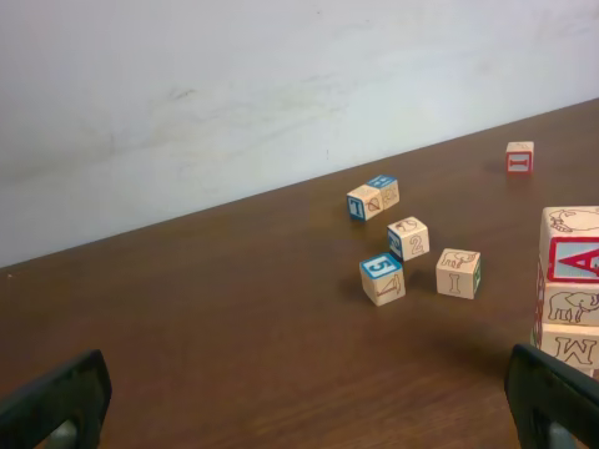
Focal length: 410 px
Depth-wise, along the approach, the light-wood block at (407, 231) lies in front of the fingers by 288 millimeters.
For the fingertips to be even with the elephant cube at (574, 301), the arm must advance 106 millimeters.
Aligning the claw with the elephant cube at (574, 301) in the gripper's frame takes 143 millimeters to the right and 60 millimeters down.
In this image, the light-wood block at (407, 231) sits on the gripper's right.
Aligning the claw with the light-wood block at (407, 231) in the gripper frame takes 95 millimeters to the right and 110 millimeters down.
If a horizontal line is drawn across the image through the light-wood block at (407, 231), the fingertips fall below it.
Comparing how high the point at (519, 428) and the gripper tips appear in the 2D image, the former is lower.
